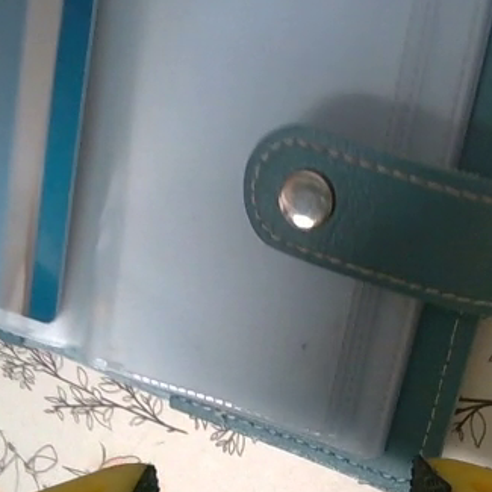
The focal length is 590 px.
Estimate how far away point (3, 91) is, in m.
0.128
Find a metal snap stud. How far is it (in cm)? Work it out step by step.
Position in the image: (306, 199)
Edge pixels: (306, 170), (306, 229)
Size in the image = 229 − 170 = 59 px
Physical size ≈ 1.0 cm
Depth = focal length × physical size / size in the image = 590 × 1.0 / 59 = 10.0 cm
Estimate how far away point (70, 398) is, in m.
0.147
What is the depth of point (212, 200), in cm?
11.5
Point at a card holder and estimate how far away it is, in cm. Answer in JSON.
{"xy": [138, 252], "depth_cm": 12.5}
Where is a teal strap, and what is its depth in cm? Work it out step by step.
Position in the image: (430, 233)
Edge pixels: (366, 281), (399, 160)
Size in the image = √((399 − 366)² + (281 − 160)²) = 125 px
Physical size ≈ 2.1 cm
Depth = focal length × physical size / size in the image = 590 × 2.1 / 125 = 9.9 cm
